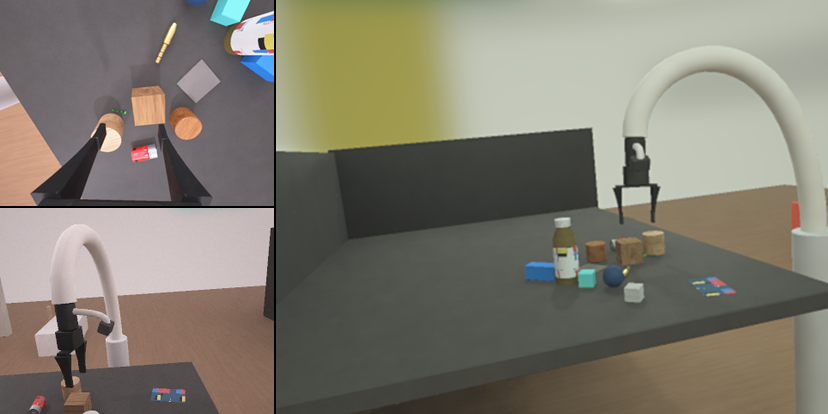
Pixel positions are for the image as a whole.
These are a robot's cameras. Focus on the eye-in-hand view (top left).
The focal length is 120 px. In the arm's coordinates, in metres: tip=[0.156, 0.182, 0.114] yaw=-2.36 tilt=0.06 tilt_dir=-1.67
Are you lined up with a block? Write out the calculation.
Block: pixel (148, 105)
Spot straight below the gripper: (133, 103)
Offset right in the picture ≈ 0.023 m
Offset up in the picture ≈ 0.016 m
Picture right, in the arm's axes = (cos(yaw), sin(yaw)) = (cos(-2.36), sin(-2.36)) = (-0.710, -0.704)
Picture up, in the arm's axes = (-sin(yaw), cos(yaw)) = (0.704, -0.710)
Move = offset right · picture right + offset up · picture up = 0.023 · (-0.710, -0.704) + 0.016 · (0.704, -0.710) = (-0.005, -0.028) m
New position = tip + move = (0.156, 0.182) + (-0.005, -0.028) = (0.151, 0.154) m
Length of the move = √((-0.005)² + (-0.028)²) = 0.028 m
Lined up (within 0.02 m)? 0.028 ≥ 0.02, so no
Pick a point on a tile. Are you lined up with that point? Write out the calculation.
Tile: pixel (198, 81)
Spot straight below the gripper: (133, 103)
Offset right in the picture ≈ 0.112 m
Offset up in the picture ≈ 0.041 m
Picture right, in the arm's axes = (cos(yaw), sin(yaw)) = (cos(-2.36), sin(-2.36)) = (-0.710, -0.704)
Picture up, in the arm's axes = (-sin(yaw), cos(yaw)) = (0.704, -0.710)
Move = offset right · picture right + offset up · picture up = 0.112 · (-0.710, -0.704) + 0.041 · (0.704, -0.710) = (-0.051, -0.108) m
New position = tip + move = (0.156, 0.182) + (-0.051, -0.108) = (0.105, 0.074) m
Length of the move = √((-0.051)² + (-0.108)²) = 0.119 m
Lined up (within 0.02 m)? 0.119 ≥ 0.02, so no
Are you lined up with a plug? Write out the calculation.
Plug: pixel (167, 40)
Spot straight below the gripper: (133, 103)
Offset right in the picture ≈ 0.049 m
Offset up in the picture ≈ 0.103 m
Picture right, in the arm's axes = (cos(yaw), sin(yaw)) = (cos(-2.36), sin(-2.36)) = (-0.710, -0.704)
Picture up, in the arm's axes = (-sin(yaw), cos(yaw)) = (0.704, -0.710)
Move = offset right · picture right + offset up · picture up = 0.049 · (-0.710, -0.704) + 0.103 · (0.704, -0.710) = (0.038, -0.108) m
New position = tip + move = (0.156, 0.182) + (0.038, -0.108) = (0.194, 0.074) m
Length of the move = √(0.038² + (-0.108)²) = 0.114 m
Lined up (within 0.02 m)? 0.114 ≥ 0.02, so no
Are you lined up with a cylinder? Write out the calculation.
Cylinder: pixel (112, 131)
Spot straight below the gripper: (133, 103)
Offset right in the picture ≈ -0.032 m
Offset up in the picture ≈ -0.029 m
Picture right, in the arm's axes = (cos(yaw), sin(yaw)) = (cos(-2.36), sin(-2.36)) = (-0.710, -0.704)
Picture up, in the arm's axes = (-sin(yaw), cos(yaw)) = (0.704, -0.710)
Move = offset right · picture right + offset up · picture up = -0.032 · (-0.710, -0.704) + (-0.029) · (0.704, -0.710) = (0.002, 0.043) m
New position = tip + move = (0.156, 0.182) + (0.002, 0.043) = (0.158, 0.225) m
Length of the move = √(0.002² + 0.043²) = 0.043 m
Lined up (within 0.02 m)? 0.043 ≥ 0.02, so no
